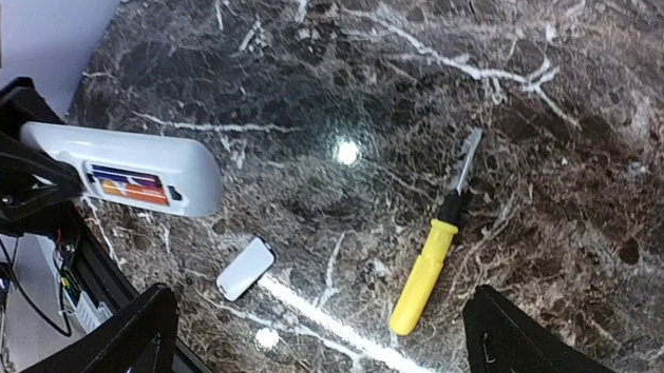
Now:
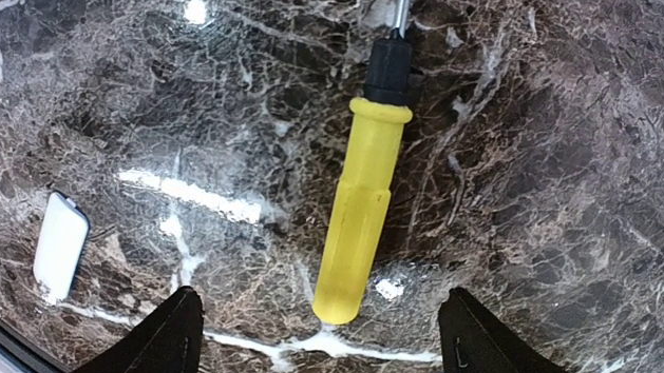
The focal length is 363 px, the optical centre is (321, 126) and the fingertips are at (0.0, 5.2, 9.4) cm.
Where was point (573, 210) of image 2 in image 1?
[547, 300]
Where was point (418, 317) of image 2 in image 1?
[445, 349]
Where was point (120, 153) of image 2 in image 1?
[311, 226]
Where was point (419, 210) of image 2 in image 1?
[456, 282]
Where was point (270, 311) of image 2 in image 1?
[365, 328]
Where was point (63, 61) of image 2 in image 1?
[290, 172]
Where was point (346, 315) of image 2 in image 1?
[406, 327]
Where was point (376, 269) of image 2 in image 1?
[427, 311]
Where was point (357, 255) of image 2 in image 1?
[419, 293]
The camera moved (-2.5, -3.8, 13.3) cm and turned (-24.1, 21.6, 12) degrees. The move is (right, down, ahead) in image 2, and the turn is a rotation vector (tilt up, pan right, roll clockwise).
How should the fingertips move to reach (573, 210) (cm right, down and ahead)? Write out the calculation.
Match in image 1: (547, 300)
Lens distortion: too large to triangulate
Estimated depth ≈ 11.5 cm
Right of the camera ≈ 9.8 cm
Down from the camera ≈ 3.3 cm
Offset = (right, down, depth) - fingertips = (9.8, 3.3, 11.5) - (0.0, 5.2, 9.4) = (9.8, -1.9, 2.1) cm
Would closing now pinch that exact spot? no
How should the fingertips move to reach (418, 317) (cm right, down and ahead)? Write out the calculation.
Match in image 1: (445, 349)
Lens distortion: too large to triangulate
Estimated depth ≈ 12.8 cm
Right of the camera ≈ 3.9 cm
Down from the camera ≈ 7.7 cm
Offset = (right, down, depth) - fingertips = (3.9, 7.7, 12.8) - (0.0, 5.2, 9.4) = (3.9, 2.5, 3.4) cm
Would closing now pinch that exact spot? no
